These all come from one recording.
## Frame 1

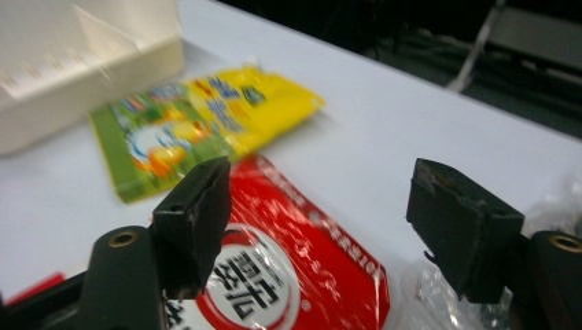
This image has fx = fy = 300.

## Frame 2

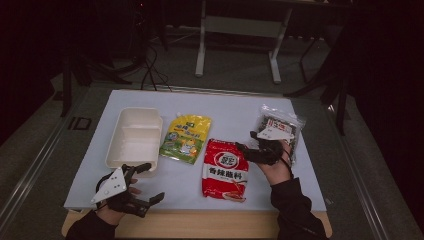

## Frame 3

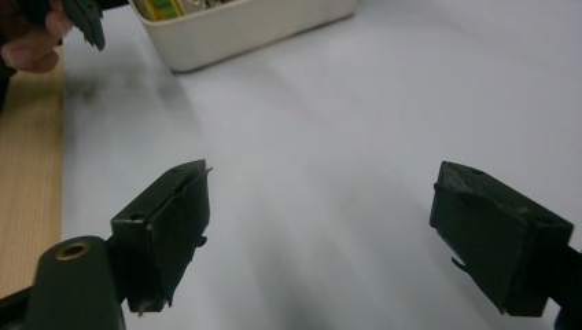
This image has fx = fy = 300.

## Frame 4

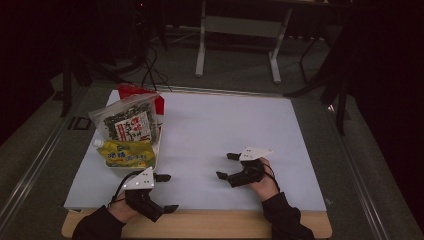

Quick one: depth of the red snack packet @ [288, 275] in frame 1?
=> Roughly 197 millimeters.
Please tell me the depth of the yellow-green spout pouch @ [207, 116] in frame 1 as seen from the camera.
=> 288 millimeters.
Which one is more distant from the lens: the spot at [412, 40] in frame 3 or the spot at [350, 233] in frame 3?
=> The spot at [412, 40] in frame 3 is farther.
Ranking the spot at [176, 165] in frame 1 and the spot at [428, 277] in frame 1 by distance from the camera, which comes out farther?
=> The spot at [176, 165] in frame 1 is the more distant one.
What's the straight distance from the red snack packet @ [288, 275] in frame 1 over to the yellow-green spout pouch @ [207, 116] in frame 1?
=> roughly 170 millimeters
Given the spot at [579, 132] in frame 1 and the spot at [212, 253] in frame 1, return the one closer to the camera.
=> The spot at [212, 253] in frame 1 sits closer.
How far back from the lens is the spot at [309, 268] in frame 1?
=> 197 millimeters or so.
